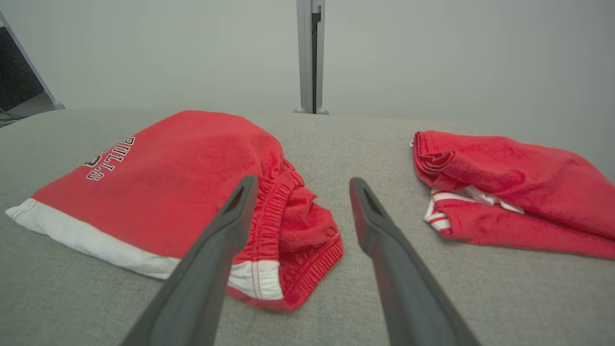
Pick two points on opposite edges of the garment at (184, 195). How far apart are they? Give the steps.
Physical size ~ 16.1 cm
Edges: (161, 278), (209, 112)
Size in the image = sqrt((209 - 161)**2 + (278 - 112)**2) = 173 px
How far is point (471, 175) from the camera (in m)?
0.206
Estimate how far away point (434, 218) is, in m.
0.206
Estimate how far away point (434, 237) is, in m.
0.201
